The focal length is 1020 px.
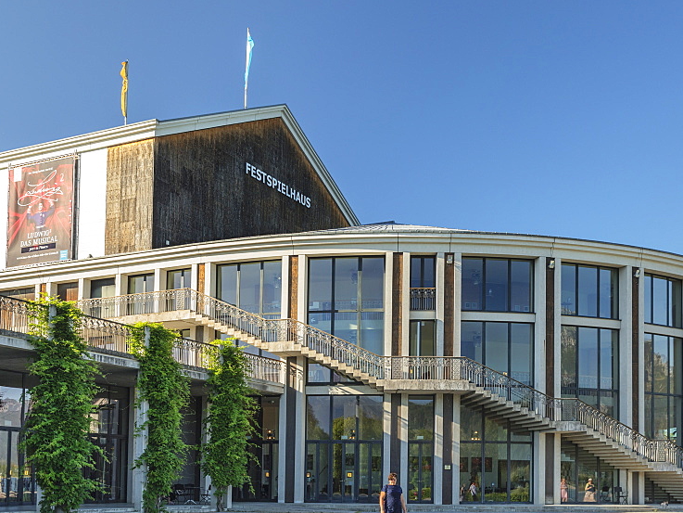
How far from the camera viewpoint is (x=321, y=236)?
37.5 metres

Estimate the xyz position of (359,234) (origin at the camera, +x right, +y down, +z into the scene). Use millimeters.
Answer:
(638, -805, 37143)

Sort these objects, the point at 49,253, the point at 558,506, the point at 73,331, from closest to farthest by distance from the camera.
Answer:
1. the point at 73,331
2. the point at 558,506
3. the point at 49,253

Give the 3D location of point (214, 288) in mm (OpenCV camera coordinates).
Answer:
(-4768, 1184, 38440)

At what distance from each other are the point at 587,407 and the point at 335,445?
29.7ft

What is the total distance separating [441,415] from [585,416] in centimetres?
510

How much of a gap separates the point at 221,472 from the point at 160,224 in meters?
12.3

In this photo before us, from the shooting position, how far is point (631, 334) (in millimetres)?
38589

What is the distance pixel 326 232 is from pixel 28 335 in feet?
50.2

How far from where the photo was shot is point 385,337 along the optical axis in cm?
3681

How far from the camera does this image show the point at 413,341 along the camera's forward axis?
121ft

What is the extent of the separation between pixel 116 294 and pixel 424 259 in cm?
1221

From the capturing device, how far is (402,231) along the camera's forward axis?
38401 millimetres

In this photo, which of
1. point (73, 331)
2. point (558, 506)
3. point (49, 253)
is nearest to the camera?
point (73, 331)

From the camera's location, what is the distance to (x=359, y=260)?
37692 millimetres

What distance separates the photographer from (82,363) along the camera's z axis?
88.6 ft

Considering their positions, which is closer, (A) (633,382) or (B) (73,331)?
(B) (73,331)

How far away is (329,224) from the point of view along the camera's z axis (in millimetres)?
52685

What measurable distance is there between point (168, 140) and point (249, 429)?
14173 mm

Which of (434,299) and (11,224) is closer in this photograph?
(434,299)

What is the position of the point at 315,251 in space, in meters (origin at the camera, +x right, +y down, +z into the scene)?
(-0.95, -0.17, 37.57)

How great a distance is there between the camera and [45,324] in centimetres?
2644

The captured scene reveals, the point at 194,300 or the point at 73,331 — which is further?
the point at 194,300
